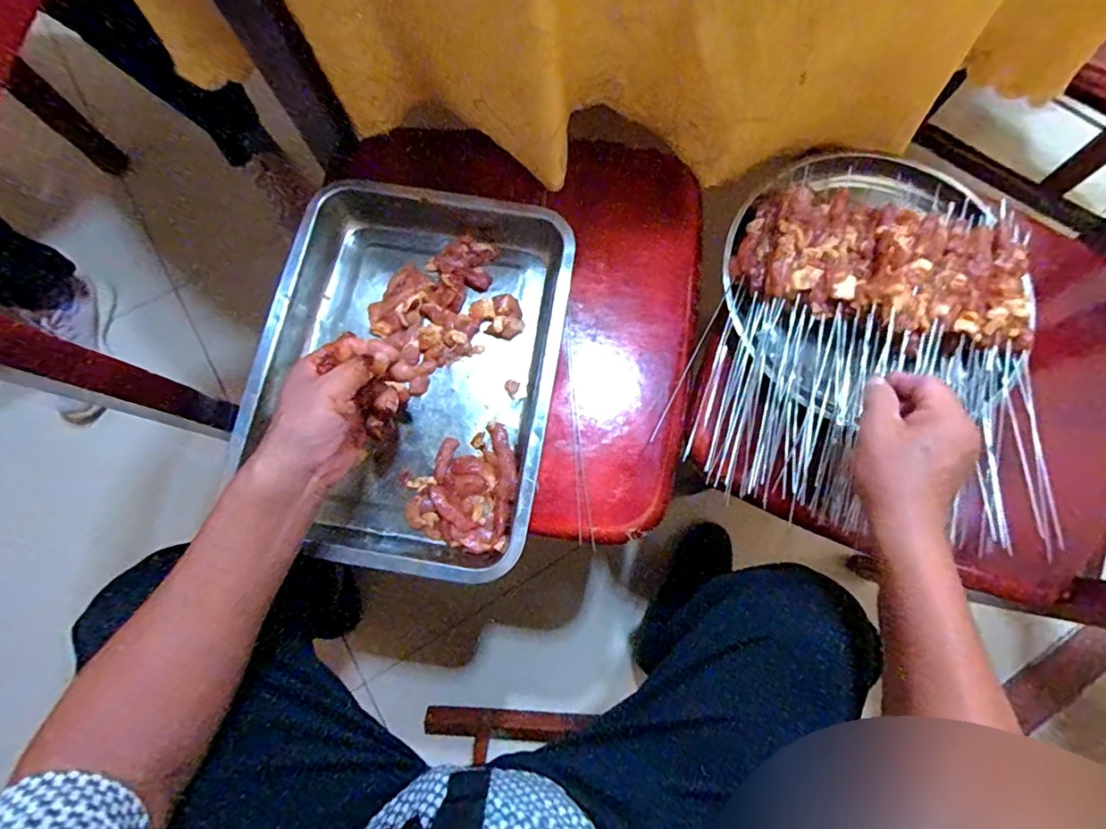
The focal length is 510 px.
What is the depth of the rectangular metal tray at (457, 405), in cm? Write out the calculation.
Opposite edges: (429, 189), (363, 568)
True size ≈ 35.7 cm
Apparent size = √((429 - 363)² + (568 - 189)²) = 385 px
Distance = focal length · true size / apparent size = 510 · 35.7 / 385 = 47.3 cm
